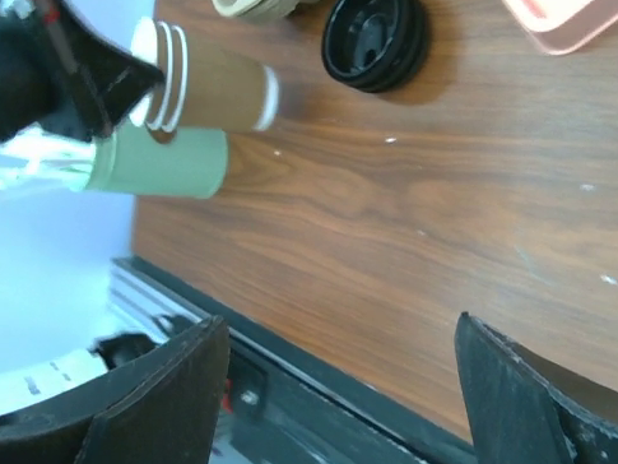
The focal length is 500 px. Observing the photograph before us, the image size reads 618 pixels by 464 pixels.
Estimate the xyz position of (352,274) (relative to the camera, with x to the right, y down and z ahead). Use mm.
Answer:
(42, 41, 483)

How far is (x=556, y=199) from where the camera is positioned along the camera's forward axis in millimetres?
348

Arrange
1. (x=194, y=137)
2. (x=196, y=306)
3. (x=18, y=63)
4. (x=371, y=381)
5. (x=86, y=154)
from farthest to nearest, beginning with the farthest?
(x=196, y=306) > (x=194, y=137) > (x=86, y=154) > (x=371, y=381) > (x=18, y=63)

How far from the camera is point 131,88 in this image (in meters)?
0.383

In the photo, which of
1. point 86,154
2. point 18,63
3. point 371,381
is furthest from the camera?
point 86,154

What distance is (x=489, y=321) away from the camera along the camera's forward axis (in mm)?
382

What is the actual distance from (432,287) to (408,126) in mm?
141

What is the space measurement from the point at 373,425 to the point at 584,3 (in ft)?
1.242

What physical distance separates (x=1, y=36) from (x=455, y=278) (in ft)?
1.133

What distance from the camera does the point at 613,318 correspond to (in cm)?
31.9

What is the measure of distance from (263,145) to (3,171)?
265 millimetres

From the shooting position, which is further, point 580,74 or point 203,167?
point 203,167

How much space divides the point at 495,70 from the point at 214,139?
0.341 m

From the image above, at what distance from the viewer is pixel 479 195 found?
0.389 metres

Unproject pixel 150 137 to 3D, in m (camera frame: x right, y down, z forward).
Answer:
(-0.167, -0.100, 0.550)

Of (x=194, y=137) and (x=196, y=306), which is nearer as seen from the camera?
(x=194, y=137)

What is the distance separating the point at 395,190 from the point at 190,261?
34.3 cm

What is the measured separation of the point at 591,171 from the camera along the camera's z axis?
0.331m

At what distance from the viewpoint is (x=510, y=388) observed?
0.097 meters

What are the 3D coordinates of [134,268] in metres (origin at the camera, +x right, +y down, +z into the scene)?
(-0.271, 0.057, 0.799)

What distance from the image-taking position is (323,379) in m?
0.511

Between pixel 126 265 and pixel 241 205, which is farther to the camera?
pixel 126 265

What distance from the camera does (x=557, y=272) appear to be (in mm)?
346
